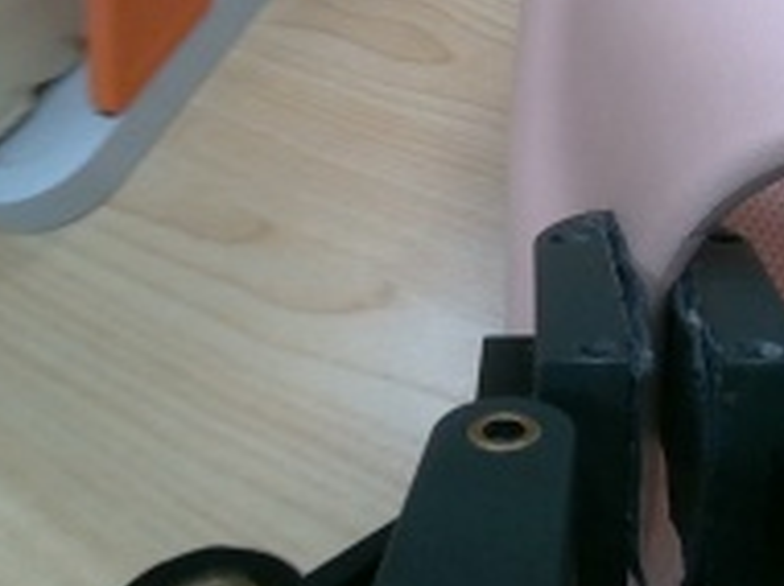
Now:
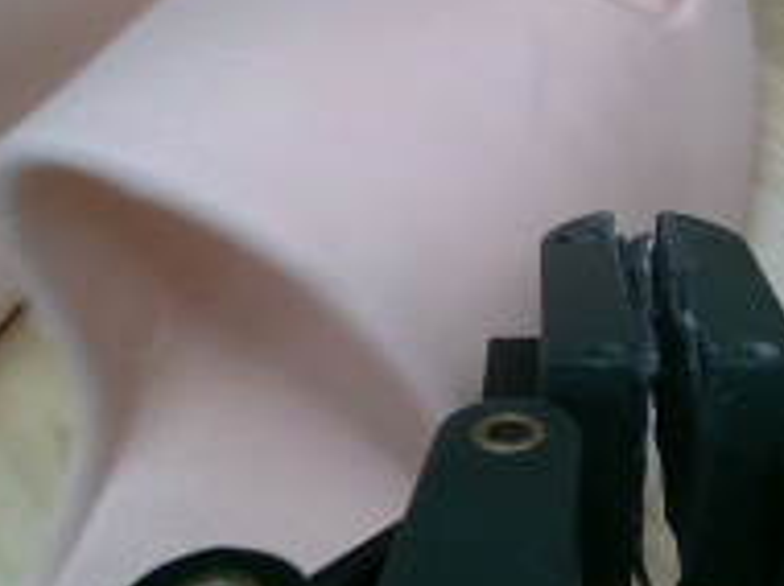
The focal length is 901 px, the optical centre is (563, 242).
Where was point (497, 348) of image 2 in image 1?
on the gripper
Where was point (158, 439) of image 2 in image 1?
out of view
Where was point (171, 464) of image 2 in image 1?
out of view
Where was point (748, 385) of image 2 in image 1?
on the gripper
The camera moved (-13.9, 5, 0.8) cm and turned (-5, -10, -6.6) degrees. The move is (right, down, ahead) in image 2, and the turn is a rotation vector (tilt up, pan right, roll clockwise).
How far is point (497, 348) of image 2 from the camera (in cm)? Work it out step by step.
Same point in image 1: it moves with the camera, so can't triangulate
Estimated depth ≈ 9.4 cm
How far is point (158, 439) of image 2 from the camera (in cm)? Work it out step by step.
Same point in image 1: out of view, so can't triangulate
Estimated depth ≈ 18.6 cm
